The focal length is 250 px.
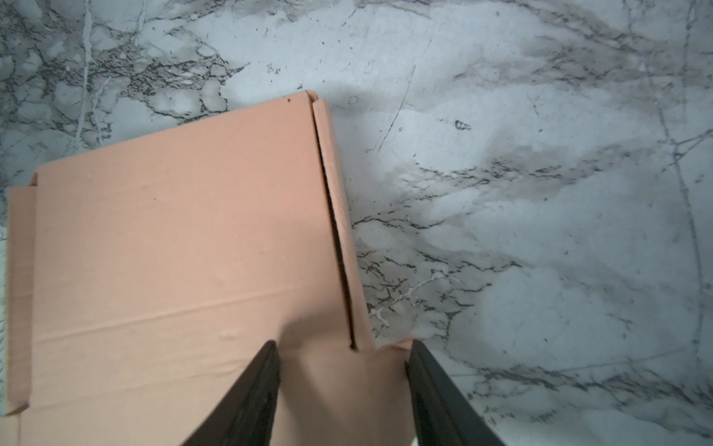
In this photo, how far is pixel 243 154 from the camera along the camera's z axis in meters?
0.11

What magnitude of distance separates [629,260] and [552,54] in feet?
0.35

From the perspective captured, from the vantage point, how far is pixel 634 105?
12.8 cm

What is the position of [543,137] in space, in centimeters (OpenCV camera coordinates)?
(10.5, -3.8, 13.3)

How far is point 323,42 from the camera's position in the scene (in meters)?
0.16

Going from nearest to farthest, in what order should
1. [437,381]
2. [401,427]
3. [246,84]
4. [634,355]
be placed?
[437,381]
[401,427]
[634,355]
[246,84]

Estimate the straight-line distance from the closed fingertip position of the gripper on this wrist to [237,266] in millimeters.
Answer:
54

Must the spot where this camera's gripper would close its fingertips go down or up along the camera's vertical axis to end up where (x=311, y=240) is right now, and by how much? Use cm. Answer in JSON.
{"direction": "up", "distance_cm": 4.0}

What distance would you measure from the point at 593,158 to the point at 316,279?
150mm

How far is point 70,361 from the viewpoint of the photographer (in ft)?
0.35

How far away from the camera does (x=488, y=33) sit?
5.72 inches

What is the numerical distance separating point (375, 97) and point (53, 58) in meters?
0.26

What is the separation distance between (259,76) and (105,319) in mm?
147

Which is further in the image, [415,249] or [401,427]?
[415,249]

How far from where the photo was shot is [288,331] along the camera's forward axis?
0.10 metres

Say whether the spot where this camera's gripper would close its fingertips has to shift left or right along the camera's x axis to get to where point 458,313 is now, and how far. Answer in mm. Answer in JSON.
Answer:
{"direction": "right", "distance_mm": 58}

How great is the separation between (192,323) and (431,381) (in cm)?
9.3

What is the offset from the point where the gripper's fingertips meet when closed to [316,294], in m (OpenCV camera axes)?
(-0.010, -0.021, 0.004)

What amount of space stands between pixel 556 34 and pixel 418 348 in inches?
6.85

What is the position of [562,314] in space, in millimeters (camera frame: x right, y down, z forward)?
(104, 45, 119)

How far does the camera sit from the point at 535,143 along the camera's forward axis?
133 mm

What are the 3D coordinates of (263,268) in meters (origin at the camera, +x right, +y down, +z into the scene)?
(-0.033, 0.021, 0.102)

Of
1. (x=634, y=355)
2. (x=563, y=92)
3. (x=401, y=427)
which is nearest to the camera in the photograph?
(x=401, y=427)

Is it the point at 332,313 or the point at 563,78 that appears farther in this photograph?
the point at 563,78

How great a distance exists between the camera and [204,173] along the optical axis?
11.1 centimetres

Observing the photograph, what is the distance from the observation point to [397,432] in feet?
0.30

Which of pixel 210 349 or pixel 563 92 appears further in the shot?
pixel 563 92
